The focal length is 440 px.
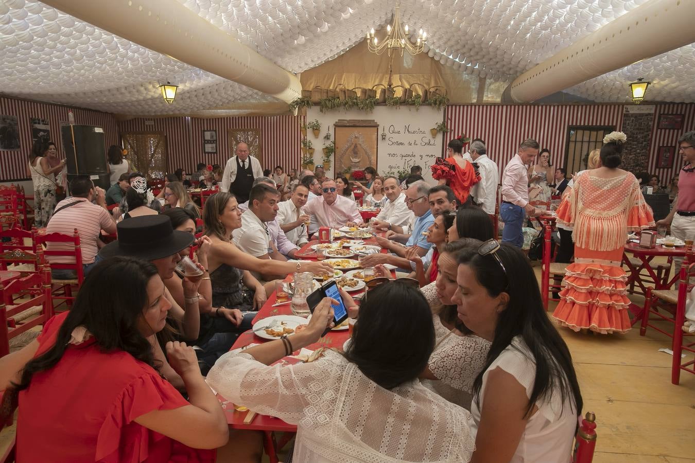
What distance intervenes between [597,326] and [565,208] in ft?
3.87

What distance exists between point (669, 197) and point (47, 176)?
502 inches

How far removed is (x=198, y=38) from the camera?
5559 mm

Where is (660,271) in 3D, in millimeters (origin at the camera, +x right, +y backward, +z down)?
(3612, -5109, 461)

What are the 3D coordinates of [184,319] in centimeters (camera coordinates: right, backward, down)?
(-99, -269, 54)

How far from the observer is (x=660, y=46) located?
4.89 m

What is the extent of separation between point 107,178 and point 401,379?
363 inches

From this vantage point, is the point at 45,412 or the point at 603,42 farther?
the point at 603,42

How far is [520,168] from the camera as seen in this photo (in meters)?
5.88

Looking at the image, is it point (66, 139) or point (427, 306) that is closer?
point (427, 306)

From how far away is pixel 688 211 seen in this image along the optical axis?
5.23 meters

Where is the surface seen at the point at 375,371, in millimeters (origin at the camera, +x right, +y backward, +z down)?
(80, -1255, 396)

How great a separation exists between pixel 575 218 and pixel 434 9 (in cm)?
672

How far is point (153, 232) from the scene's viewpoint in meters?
2.31

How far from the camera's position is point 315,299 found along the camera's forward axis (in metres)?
1.97

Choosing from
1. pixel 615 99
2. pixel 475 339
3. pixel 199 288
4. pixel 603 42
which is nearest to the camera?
pixel 475 339

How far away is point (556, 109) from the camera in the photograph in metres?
11.7

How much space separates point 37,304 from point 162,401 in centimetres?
186

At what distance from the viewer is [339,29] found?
33.5 ft

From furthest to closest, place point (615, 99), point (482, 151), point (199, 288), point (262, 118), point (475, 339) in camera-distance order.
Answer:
1. point (262, 118)
2. point (615, 99)
3. point (482, 151)
4. point (199, 288)
5. point (475, 339)

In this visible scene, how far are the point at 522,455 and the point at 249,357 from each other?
945mm

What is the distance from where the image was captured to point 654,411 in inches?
123

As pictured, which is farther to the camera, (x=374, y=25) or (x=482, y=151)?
(x=374, y=25)
